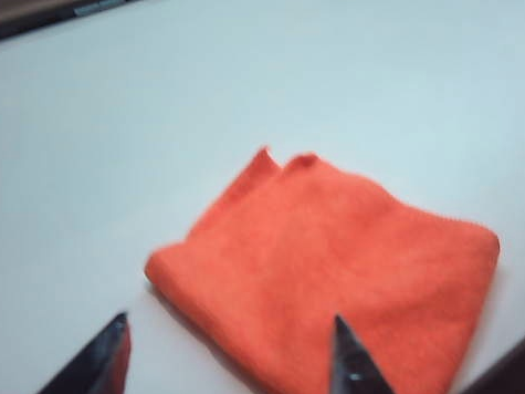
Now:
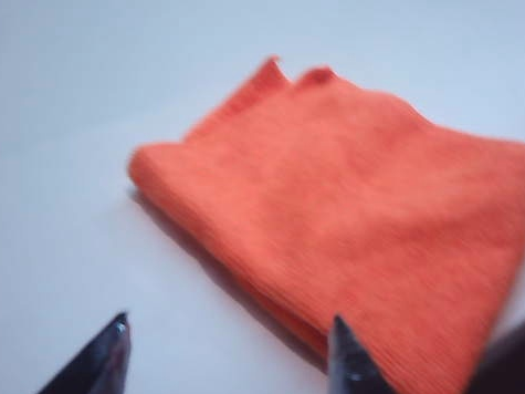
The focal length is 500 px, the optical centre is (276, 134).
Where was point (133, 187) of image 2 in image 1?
[149, 283]
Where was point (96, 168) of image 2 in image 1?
[118, 265]
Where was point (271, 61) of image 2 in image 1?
[263, 151]
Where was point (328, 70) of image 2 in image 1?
[313, 155]
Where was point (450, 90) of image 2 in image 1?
[419, 161]
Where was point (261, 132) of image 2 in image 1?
[255, 221]
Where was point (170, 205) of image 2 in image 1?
[183, 302]
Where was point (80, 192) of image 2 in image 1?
[106, 289]
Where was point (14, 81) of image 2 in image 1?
[40, 181]
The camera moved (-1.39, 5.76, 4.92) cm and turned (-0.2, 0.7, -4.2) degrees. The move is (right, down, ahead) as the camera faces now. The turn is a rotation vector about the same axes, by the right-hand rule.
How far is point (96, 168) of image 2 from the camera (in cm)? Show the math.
In image 1: (118, 265)
Lens distortion: small
Without the rotation = (118, 265) rotated by (0.2, -0.7, 4.2) degrees = (102, 251)
Disparity in y = 251 − 168 = 83 px
Pixels from centre = 251 − 134 = 117 px
Depth = (focal length × move down − pixels from centre × move ahead) ÷ disparity = (500 × 5.76 − 117 × 4.92) ÷ 83 = (2880 − 575.64) ÷ 83 = 2304.36 ÷ 83 = 27.8 cm
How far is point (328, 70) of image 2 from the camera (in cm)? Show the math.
In image 1: (313, 155)
Lens distortion: small
Without the rotation = (313, 155) rotated by (0.2, -0.7, 4.2) degrees = (305, 156)
Disparity in y = 156 − 70 = 86 px
Pixels from centre = 156 − 134 = 22 px
Depth = (focal length × move down − pixels from centre × move ahead) ÷ disparity = (500 × 5.76 − 22 × 4.92) ÷ 86 = (2880 − 108.24) ÷ 86 = 2771.76 ÷ 86 = 32.2 cm
